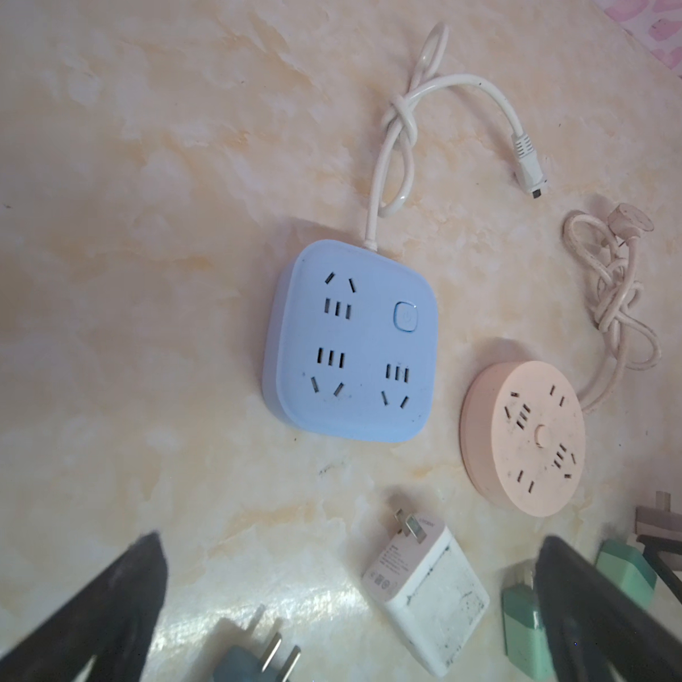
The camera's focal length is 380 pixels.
claw tip to the blue power strip seen at x=349, y=341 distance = 0.119 meters
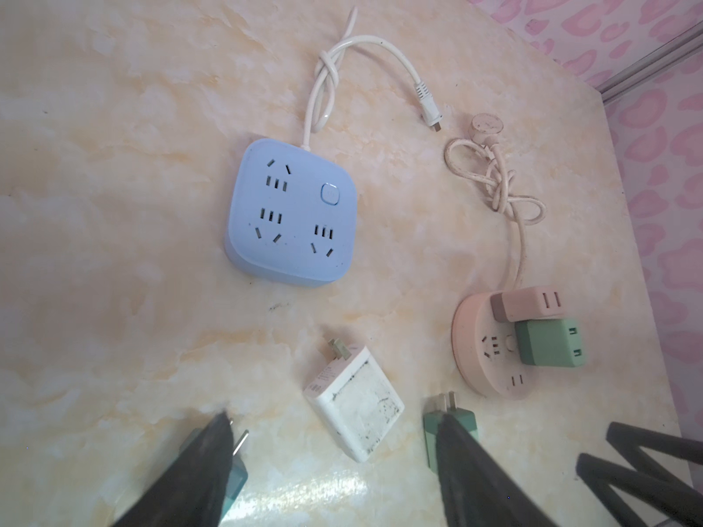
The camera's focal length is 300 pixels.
claw tip to the small dark scuff seen at x=278, y=305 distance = 0.144 meters
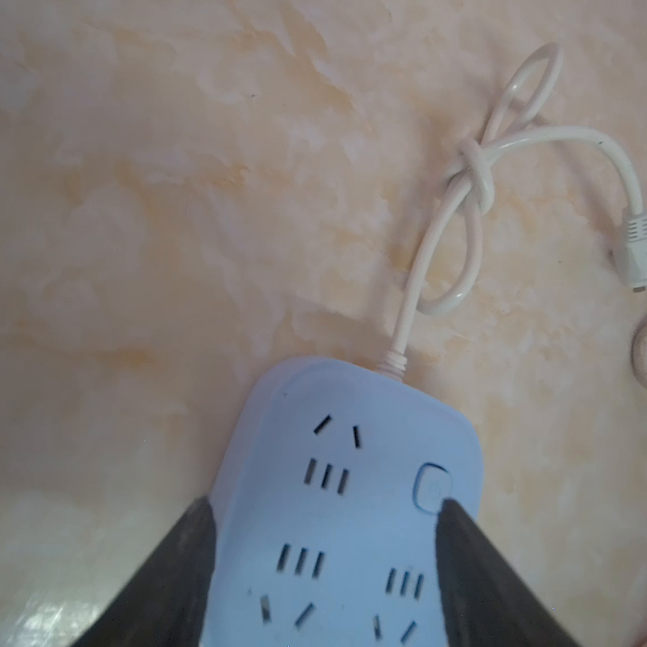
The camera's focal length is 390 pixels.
claw tip to the blue power strip seen at x=359, y=436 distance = 0.039 meters
